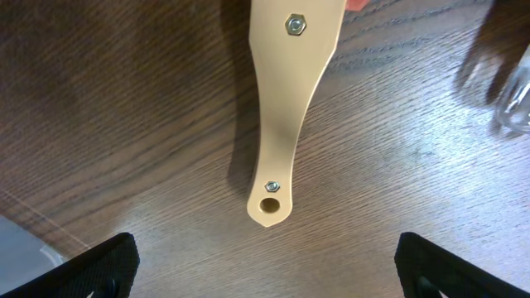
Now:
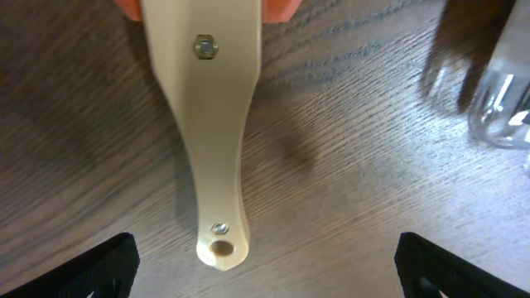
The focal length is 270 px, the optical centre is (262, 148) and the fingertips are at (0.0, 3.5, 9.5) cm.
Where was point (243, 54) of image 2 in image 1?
[325, 34]
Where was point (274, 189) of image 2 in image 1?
[318, 158]
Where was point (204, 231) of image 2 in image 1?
[258, 187]
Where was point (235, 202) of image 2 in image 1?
[290, 164]
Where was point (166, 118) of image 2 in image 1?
[239, 85]
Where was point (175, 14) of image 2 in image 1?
out of view
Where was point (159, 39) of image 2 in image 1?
[259, 14]
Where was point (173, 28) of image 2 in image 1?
[273, 6]
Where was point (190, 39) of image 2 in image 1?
[285, 17]
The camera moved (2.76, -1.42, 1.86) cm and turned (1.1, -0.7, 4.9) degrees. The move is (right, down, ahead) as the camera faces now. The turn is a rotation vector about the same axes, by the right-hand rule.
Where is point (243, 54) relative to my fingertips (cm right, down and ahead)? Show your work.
Match in image 1: (325, 34)
Lens distortion: small
With the camera's turn undone = (325, 34) rotated by (-1.1, 0.7, -4.9) degrees = (318, 35)
Parallax in x = 318 - 243 = 75 px
Pixels from centre = 318 - 262 = 56 px
Depth = (focal length * move right - pixels from centre * move ahead) / parallax = (270 * 2.76 - 56 * 1.86) / 75 = (745.2 - 104.16) / 75 = 641.04 / 75 = 8.5 cm
Right of the camera = (x - centre x) * depth / focal length = (243 - 262) * 8.5 / 270 = -0.6 cm
Down from the camera = (y - centre y) * depth / focal length = (54 - 148) * 8.5 / 270 = -3.0 cm
From the fingertips = (right, down, depth) - fingertips = (-0.6, -3.0, 8.5) - (0.0, 3.5, 9.5) = (-0.6, -6.5, -1.0) cm
Between the fingers? no
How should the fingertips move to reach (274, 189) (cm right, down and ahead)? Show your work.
Match in image 1: (318, 158)
Lens distortion: small
With the camera's turn undone = (318, 158) rotated by (-1.1, 0.7, -4.9) degrees = (322, 158)
Parallax in x = 322 - 274 = 48 px
Pixels from centre = 322 - 262 = 60 px
Depth = (focal length * move right - pixels from centre * move ahead) / parallax = (270 * 2.76 - 60 * 1.86) / 48 = (745.2 - 111.6) / 48 = 633.6 / 48 = 13.2 cm
Right of the camera = (x - centre x) * depth / focal length = (274 - 262) * 13.2 / 270 = 0.6 cm
Down from the camera = (y - centre y) * depth / focal length = (189 - 148) * 13.2 / 270 = 2.0 cm
From the fingertips = (right, down, depth) - fingertips = (0.6, 2.0, 13.2) - (0.0, 3.5, 9.5) = (0.6, -1.5, 3.7) cm
Between the fingers? no
